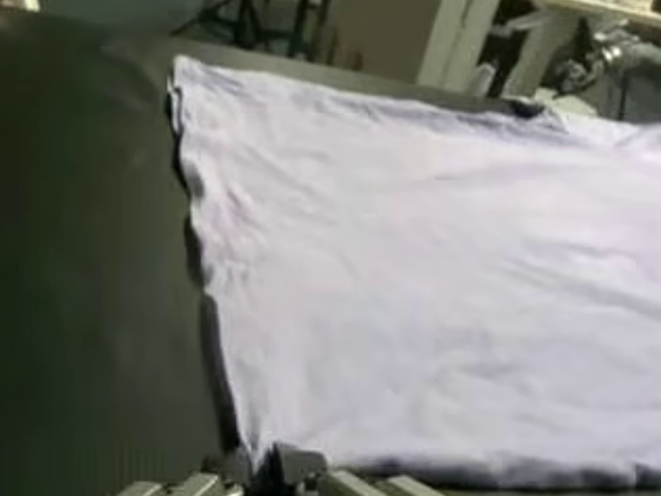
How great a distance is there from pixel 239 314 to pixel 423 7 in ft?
4.120

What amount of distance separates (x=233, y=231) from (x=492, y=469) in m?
0.175

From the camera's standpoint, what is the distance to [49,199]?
0.339m

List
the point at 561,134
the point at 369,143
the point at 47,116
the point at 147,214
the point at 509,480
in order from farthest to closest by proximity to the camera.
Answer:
the point at 561,134 → the point at 369,143 → the point at 47,116 → the point at 147,214 → the point at 509,480

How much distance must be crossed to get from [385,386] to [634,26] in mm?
1570

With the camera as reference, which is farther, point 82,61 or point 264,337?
point 82,61

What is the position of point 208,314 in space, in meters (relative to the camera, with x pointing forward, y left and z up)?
(0.295, 0.054, -0.029)

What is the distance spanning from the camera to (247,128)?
0.479m

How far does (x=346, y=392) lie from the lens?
273 mm

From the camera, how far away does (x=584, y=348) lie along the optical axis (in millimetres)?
354

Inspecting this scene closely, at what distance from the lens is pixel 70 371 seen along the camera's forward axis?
0.244 metres

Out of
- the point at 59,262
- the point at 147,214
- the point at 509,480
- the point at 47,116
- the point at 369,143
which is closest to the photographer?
the point at 509,480

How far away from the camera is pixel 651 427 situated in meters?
0.307

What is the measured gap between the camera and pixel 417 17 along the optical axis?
1456 millimetres

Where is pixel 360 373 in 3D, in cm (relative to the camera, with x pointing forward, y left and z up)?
(28.5, -1.2, -5.2)

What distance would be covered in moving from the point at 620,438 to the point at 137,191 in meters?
0.261

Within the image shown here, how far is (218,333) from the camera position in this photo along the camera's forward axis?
0.282 meters

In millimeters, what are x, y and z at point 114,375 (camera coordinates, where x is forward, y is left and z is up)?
(248, 81, -48)

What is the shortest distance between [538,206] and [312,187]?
0.167m

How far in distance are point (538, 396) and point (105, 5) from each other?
3662 mm

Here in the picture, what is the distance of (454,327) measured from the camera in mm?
337

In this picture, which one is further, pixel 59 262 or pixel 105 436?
pixel 59 262

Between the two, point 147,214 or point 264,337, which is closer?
point 264,337
